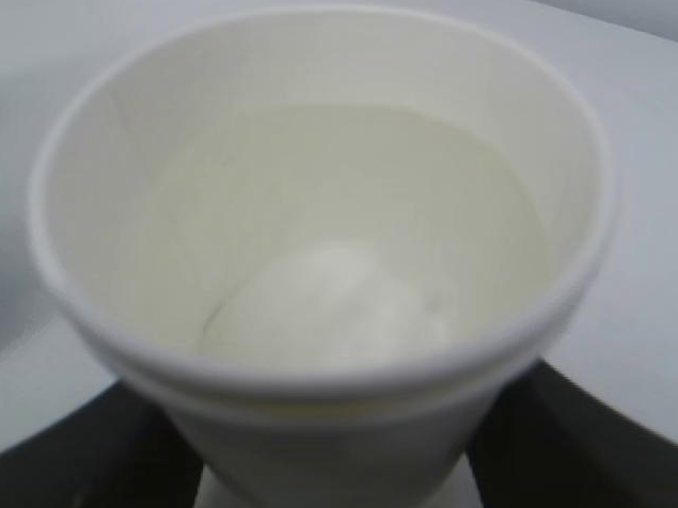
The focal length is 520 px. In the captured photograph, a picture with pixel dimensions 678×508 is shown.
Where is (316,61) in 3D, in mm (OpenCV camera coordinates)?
(-5, -39, 104)

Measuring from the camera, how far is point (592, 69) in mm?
297

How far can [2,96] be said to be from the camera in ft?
0.82

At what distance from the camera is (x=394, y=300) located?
14.3cm

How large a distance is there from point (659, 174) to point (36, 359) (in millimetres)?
243

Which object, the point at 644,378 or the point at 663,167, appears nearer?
the point at 644,378

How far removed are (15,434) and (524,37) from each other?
33.0 cm

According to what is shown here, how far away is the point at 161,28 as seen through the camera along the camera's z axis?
0.32 metres

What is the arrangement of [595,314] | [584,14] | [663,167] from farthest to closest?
[584,14]
[663,167]
[595,314]

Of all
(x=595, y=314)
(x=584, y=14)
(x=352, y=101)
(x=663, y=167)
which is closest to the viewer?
(x=352, y=101)

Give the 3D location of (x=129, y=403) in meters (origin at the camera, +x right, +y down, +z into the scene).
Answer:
(-0.032, 0.023, 0.082)

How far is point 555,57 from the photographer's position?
1.007 ft

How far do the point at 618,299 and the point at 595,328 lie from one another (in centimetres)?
1.7

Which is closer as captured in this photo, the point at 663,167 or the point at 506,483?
the point at 506,483

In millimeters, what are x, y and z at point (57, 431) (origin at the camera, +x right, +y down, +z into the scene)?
(-39, 24, 74)

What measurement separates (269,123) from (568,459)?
8.2 cm

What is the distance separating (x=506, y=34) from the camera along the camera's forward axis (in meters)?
0.33

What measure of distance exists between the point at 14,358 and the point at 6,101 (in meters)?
0.16

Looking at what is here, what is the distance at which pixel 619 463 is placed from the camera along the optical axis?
66 mm

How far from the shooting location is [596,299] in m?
0.17

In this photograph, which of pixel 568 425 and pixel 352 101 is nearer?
pixel 568 425

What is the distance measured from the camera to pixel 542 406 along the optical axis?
3.11 inches
